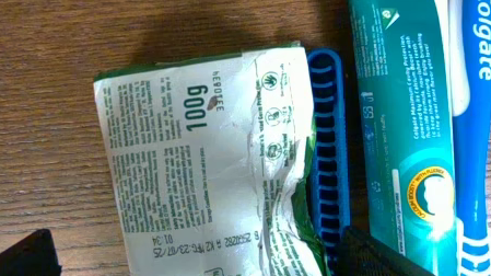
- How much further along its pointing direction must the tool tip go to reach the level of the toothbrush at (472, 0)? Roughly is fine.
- Measured along the approach axis, the fingertips are short of the toothbrush at (472, 0) by 4 centimetres.
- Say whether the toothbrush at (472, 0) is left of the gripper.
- no
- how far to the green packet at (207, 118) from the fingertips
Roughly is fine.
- The gap between the jaw tips and the green packet at (207, 118) is about 4 centimetres.
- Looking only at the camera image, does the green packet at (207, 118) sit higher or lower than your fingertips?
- The green packet at (207, 118) is higher in the camera image.
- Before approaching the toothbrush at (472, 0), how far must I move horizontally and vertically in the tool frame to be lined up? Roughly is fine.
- The sideways and vertical offset from the gripper's axis to the toothbrush at (472, 0) is 8 centimetres to the right and 6 centimetres up.
